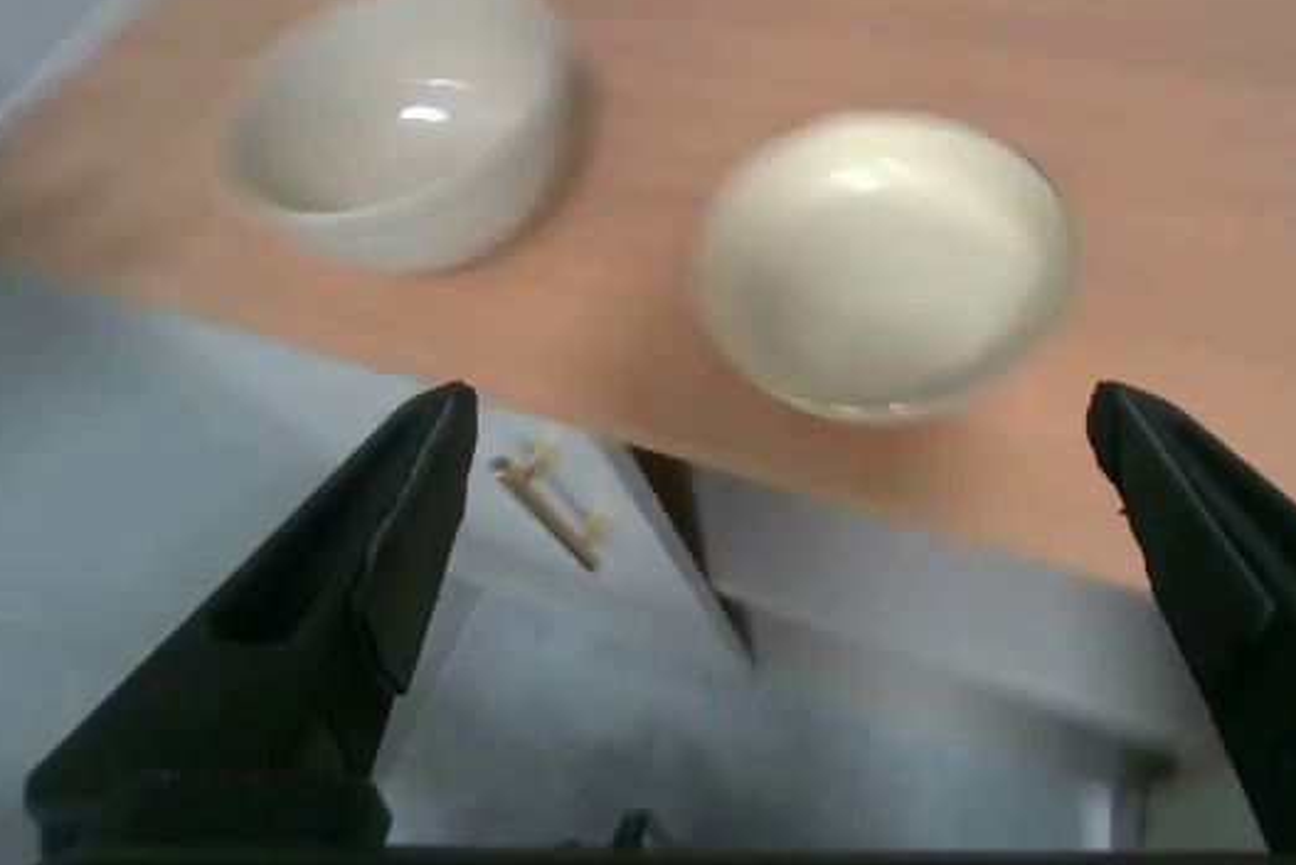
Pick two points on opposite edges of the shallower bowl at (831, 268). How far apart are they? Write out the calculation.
Physical span ~ 14.0 cm
Opposite edges: (693, 268), (1073, 268)
Span in the image = 1073 - 693 = 380 px
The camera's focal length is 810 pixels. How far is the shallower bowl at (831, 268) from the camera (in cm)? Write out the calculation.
Depth = focal length * physical span / span in the image = 810 * 14.0 / 380 = 29.8 cm
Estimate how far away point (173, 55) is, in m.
0.493
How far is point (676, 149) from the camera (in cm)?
37.7
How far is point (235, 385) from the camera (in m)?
0.625
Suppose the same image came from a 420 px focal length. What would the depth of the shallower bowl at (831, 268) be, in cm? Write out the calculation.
Depth = focal length * physical span / span in the image = 420 * 14.0 / 380 = 15.5 cm
